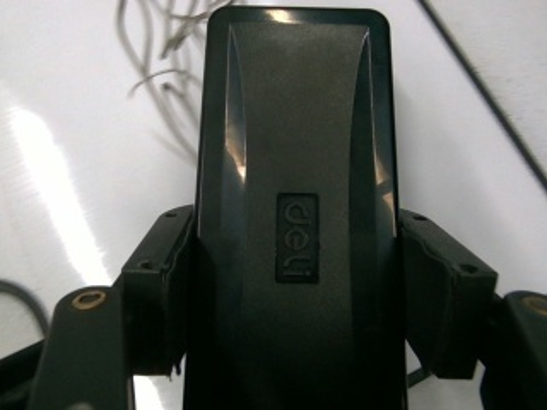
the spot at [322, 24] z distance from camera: 3.4 inches
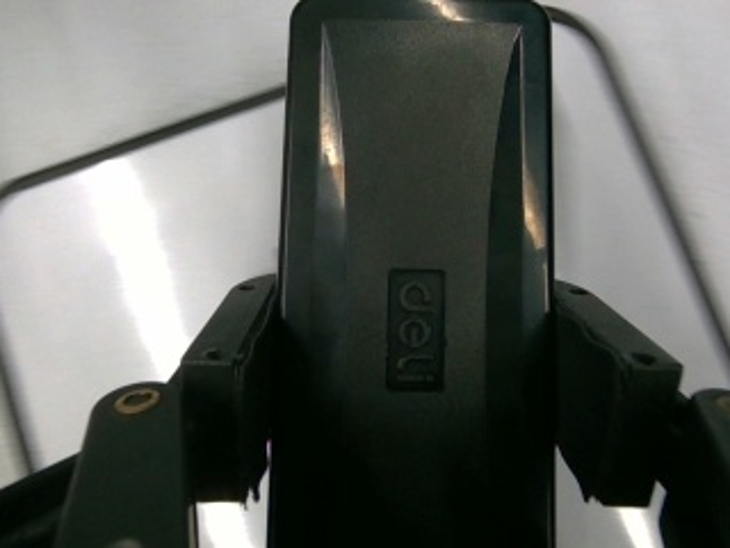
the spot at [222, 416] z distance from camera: 2.4 inches
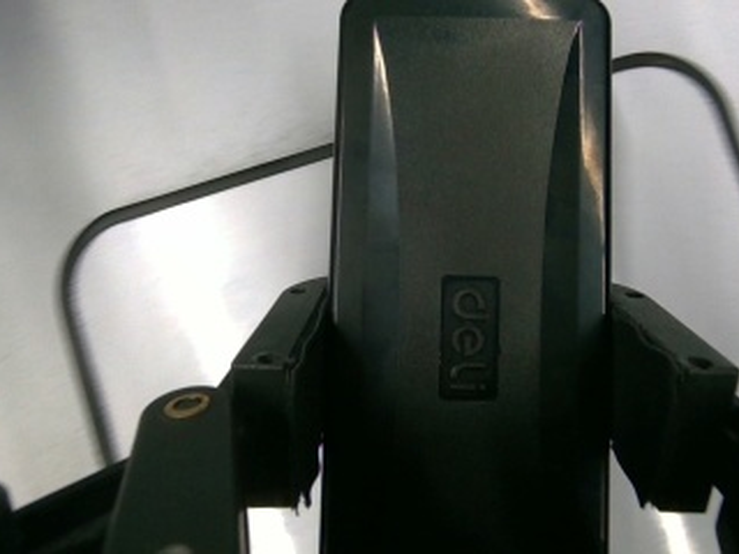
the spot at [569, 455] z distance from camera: 2.8 inches
